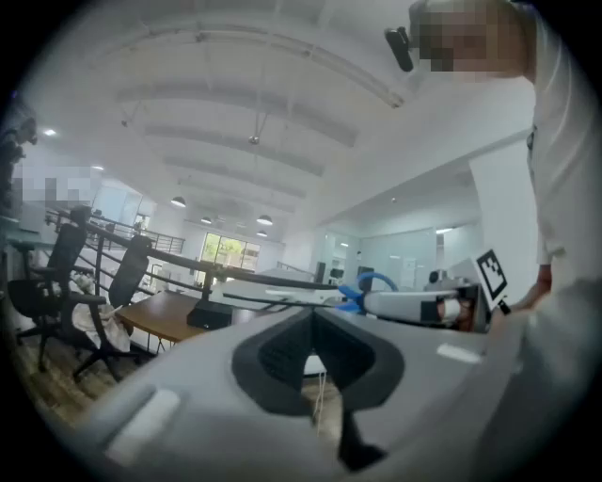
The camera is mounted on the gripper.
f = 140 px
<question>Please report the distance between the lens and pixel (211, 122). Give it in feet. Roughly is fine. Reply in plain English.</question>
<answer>Seen from the camera, pixel (211, 122) lies at a depth of 8 ft.</answer>
